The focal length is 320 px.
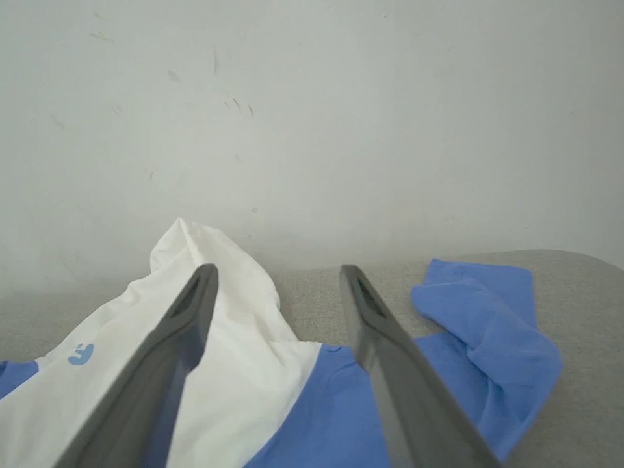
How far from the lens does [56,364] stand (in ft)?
0.827

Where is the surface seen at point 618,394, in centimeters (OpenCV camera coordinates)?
(21.1, 11.1, 23.0)

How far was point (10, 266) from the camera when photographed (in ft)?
1.873

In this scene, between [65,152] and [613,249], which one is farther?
[613,249]

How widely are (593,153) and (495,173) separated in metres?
0.136

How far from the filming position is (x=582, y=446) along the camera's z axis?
199 millimetres

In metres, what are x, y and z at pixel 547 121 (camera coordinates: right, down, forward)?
(0.319, -0.152, 0.456)

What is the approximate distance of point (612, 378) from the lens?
0.242 m

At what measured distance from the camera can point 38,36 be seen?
38.6 cm

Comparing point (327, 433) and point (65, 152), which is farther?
point (65, 152)

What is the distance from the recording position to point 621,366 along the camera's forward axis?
252mm

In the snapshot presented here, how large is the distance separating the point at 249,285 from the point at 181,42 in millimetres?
328

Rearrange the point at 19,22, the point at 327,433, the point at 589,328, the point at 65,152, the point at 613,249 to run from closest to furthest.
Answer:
the point at 327,433
the point at 589,328
the point at 19,22
the point at 65,152
the point at 613,249

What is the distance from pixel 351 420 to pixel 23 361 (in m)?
0.325

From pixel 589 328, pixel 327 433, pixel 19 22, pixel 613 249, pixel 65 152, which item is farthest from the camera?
pixel 613 249

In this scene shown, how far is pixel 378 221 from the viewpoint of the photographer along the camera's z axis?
0.531 metres

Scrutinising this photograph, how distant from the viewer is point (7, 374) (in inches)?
10.10

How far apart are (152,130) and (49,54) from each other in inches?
6.59

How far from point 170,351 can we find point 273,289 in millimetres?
260

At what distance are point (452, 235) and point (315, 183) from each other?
24.1 centimetres

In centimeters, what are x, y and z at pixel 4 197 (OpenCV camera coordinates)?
(-53.6, -6.4, 49.9)

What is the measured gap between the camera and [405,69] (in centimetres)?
42.1

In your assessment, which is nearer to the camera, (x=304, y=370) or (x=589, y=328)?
(x=304, y=370)
